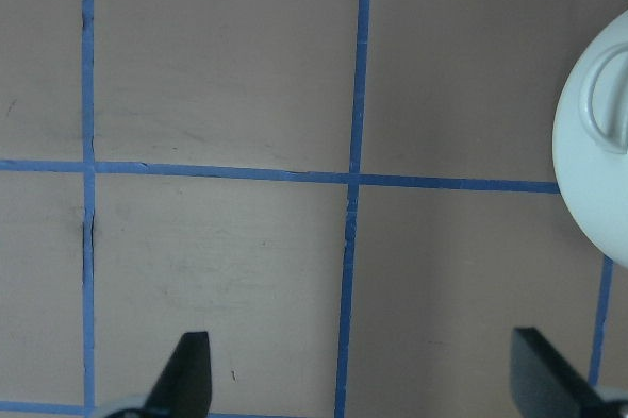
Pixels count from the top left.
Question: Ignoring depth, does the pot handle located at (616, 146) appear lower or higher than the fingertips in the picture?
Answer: higher

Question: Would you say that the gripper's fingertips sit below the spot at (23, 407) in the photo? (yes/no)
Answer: no

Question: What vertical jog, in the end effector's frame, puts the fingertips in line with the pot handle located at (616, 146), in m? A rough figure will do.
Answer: up: 0.05 m

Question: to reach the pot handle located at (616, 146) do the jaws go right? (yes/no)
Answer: yes

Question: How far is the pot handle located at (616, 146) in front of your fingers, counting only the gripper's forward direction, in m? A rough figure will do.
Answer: about 0.18 m

